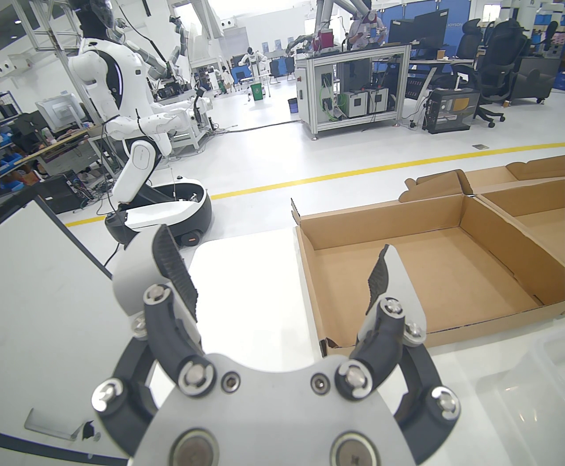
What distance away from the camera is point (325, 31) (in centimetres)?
239.0

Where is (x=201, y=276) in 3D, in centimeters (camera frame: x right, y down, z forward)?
(-14.6, 8.3, 42.4)

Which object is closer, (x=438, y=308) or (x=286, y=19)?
(x=438, y=308)

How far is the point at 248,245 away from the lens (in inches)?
18.49

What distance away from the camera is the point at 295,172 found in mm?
2277

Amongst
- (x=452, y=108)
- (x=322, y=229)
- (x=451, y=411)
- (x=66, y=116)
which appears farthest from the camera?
(x=66, y=116)

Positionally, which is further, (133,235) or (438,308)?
(133,235)

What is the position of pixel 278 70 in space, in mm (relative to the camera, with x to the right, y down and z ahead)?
(118, -4376, 5401)

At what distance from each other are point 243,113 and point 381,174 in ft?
12.035

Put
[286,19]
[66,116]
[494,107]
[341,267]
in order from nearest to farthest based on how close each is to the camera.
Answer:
[341,267], [494,107], [66,116], [286,19]

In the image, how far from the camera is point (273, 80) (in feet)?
18.736

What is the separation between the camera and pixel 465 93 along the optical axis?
236.2cm

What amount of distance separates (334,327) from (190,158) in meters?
3.513

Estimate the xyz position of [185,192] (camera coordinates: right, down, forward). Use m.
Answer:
(-0.706, -0.348, 1.673)

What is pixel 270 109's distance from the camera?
4421 mm

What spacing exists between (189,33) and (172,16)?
14.37 inches

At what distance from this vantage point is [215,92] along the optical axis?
600.0 cm

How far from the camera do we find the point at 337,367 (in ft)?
0.209

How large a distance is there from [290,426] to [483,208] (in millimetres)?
461

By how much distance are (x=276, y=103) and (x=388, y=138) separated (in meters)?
3.077

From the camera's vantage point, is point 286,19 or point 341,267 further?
point 286,19

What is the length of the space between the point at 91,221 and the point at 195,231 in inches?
65.02

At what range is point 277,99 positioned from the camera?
488.5 centimetres
